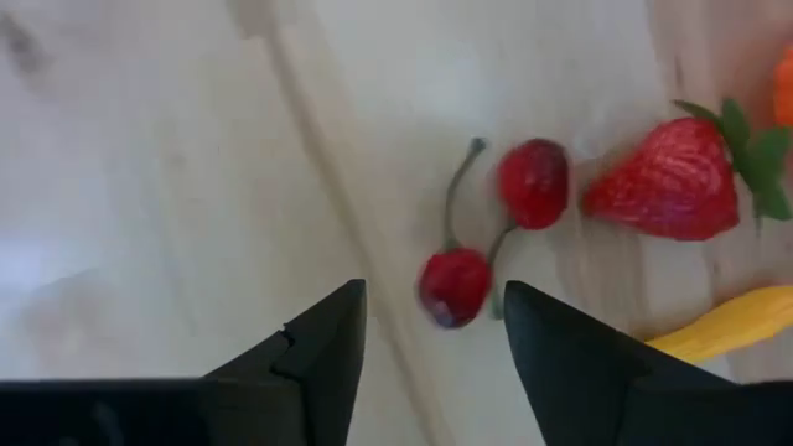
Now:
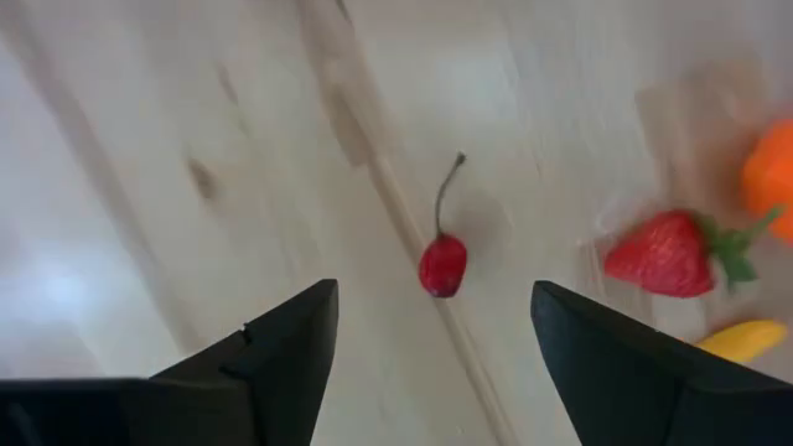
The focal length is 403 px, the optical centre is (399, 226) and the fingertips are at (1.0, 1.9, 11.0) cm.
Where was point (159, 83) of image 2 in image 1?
out of view
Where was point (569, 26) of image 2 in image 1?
out of view
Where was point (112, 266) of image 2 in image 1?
out of view
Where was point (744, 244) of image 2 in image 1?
[779, 163]
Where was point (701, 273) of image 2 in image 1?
[726, 197]
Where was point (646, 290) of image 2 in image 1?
[640, 232]
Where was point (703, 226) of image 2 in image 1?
[728, 127]
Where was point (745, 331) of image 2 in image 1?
[761, 301]
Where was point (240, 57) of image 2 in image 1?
out of view
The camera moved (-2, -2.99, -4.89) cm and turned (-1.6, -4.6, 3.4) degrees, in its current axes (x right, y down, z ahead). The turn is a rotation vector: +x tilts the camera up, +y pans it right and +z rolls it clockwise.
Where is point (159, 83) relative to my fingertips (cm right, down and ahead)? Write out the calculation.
In image 1: out of view, so can't triangulate
Depth by eye ≈ 16.4 cm
Right of the camera ≈ -9.9 cm
Down from the camera ≈ -5.9 cm
From the fingertips = (right, down, depth) − fingertips = (-9.9, -5.9, 16.4) − (1.0, 1.9, 11.0) = (-10.9, -7.8, 5.4) cm
Is that point where the fingertips would close? no
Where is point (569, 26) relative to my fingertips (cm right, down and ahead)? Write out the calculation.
In image 1: out of view, so can't triangulate
Depth by eye ≈ 14.8 cm
Right of the camera = (x − centre x) × depth / focal length = (569 − 399) × 14.8 / 403 = 6.2 cm
Down from the camera = (y − centre y) × depth / focal length = (26 − 226) × 14.8 / 403 = -7.3 cm
From the fingertips = (right, down, depth) − fingertips = (6.2, -7.3, 14.8) − (1.0, 1.9, 11.0) = (5.2, -9.2, 3.8) cm
Is that point where the fingertips would close? no
